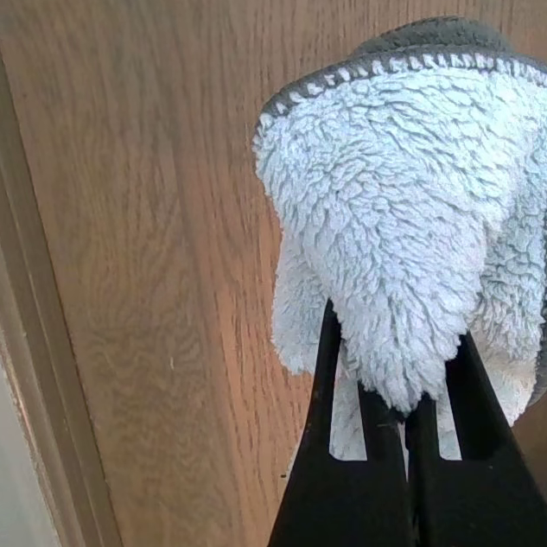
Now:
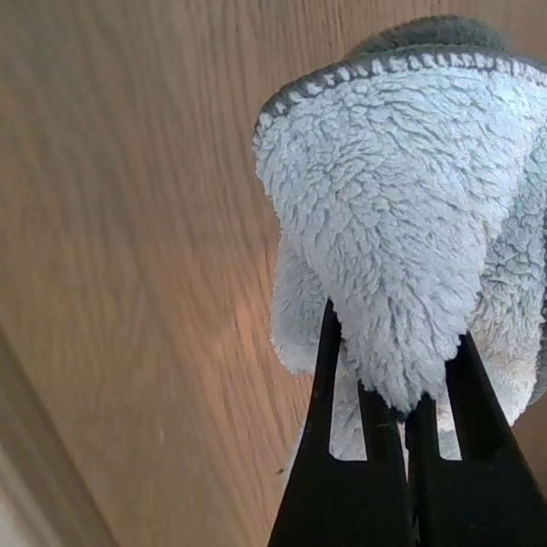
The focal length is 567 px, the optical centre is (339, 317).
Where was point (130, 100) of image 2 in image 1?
[196, 22]
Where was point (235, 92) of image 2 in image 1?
[284, 24]
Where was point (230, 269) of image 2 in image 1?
[259, 191]
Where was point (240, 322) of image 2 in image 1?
[261, 247]
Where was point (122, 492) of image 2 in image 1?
[124, 424]
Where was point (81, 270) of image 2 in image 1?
[127, 178]
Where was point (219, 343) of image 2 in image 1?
[240, 267]
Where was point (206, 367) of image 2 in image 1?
[224, 292]
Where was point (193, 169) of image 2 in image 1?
[239, 91]
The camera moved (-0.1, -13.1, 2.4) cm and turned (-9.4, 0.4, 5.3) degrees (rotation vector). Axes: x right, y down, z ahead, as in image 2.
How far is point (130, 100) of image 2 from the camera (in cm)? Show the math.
Match in image 1: (196, 22)
Lens distortion: small
Corrected for the turn = (196, 22) rotated by (9.4, -0.4, -5.3) degrees = (142, -92)
Disparity in y = -92 − 100 = -192 px
Pixels from centre = -92 − 317 = -409 px
Depth = (focal length × move down − pixels from centre × move ahead) ÷ disparity = (567 × (-13.1) − (-409) × 2.4) ÷ (-192) = (-7427.7 − (-981.6)) ÷ (-192) = -6446.1 ÷ (-192) = 33.6 cm
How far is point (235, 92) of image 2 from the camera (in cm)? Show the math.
Match in image 1: (284, 24)
Lens distortion: small
Corrected for the turn = (284, 24) rotated by (9.4, -0.4, -5.3) degrees = (240, -99)
Disparity in y = -99 − 92 = -191 px
Pixels from centre = -99 − 317 = -416 px
Depth = (focal length × move down − pixels from centre × move ahead) ÷ disparity = (567 × (-13.1) − (-416) × 2.4) ÷ (-191) = (-7427.7 − (-998.4)) ÷ (-191) = -6429.3 ÷ (-191) = 33.7 cm
